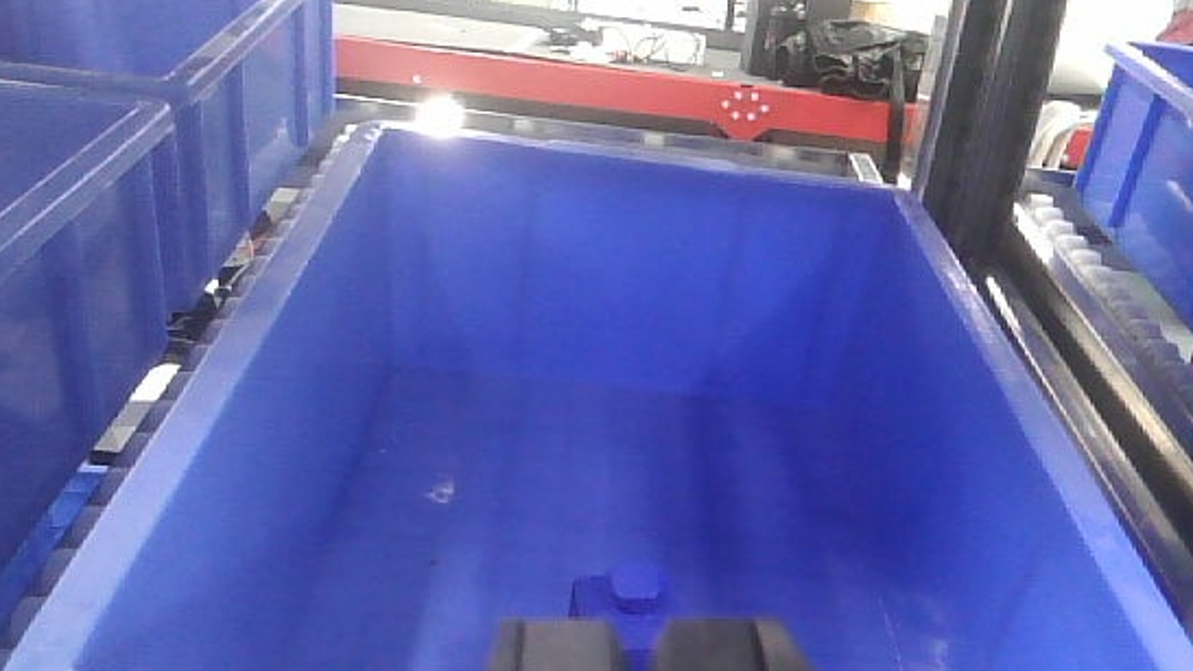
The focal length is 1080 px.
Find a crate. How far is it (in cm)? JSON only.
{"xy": [228, 438], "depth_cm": 40.6}
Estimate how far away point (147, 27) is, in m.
1.076
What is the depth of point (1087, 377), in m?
0.832
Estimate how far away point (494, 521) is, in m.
0.610
